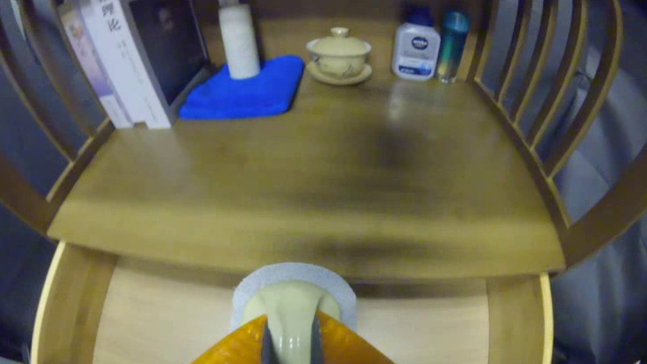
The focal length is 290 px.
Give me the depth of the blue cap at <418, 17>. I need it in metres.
0.294 metres

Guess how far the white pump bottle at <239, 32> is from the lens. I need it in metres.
0.313 metres

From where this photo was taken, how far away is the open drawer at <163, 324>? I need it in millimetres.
255 millimetres

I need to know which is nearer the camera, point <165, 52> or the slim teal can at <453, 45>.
Point <165, 52>

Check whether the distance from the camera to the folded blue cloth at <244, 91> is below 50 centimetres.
Yes

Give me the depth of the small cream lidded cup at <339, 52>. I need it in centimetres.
30.5 centimetres

